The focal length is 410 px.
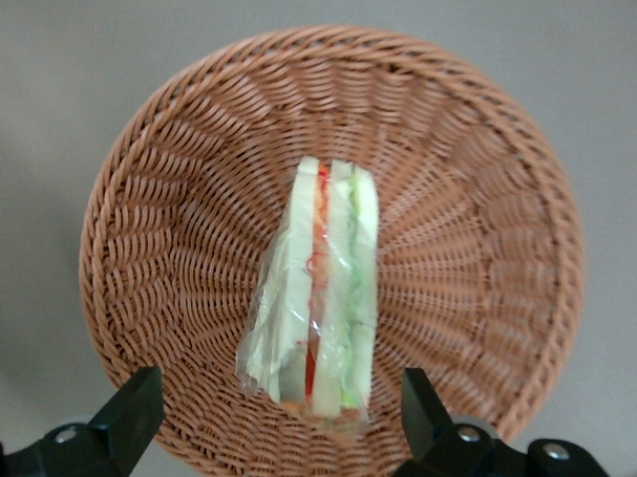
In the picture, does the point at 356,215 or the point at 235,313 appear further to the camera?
the point at 235,313

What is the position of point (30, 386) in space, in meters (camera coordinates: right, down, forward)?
(-0.232, 0.120, 0.323)

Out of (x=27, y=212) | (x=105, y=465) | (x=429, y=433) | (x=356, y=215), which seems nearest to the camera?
(x=105, y=465)

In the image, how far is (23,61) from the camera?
0.282 m

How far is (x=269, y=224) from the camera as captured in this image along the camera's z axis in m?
0.276

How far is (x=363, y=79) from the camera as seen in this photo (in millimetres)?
232

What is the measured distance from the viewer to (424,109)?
23.9 cm

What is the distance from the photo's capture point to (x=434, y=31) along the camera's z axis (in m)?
0.261

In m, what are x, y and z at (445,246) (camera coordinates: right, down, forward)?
(0.085, 0.006, 0.271)

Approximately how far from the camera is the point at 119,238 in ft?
0.815

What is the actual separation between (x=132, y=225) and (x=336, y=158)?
5.33 inches

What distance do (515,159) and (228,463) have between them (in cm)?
25.9

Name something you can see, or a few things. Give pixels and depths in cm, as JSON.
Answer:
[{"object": "basket", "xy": [470, 248], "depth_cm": 27.0}, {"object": "sandwich", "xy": [318, 301], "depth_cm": 18.7}]

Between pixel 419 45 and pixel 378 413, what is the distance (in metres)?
0.240

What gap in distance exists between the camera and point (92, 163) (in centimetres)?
29.0

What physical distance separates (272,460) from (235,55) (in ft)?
0.840

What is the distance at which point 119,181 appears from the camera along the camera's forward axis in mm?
231

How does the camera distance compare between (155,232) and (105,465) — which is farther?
(155,232)
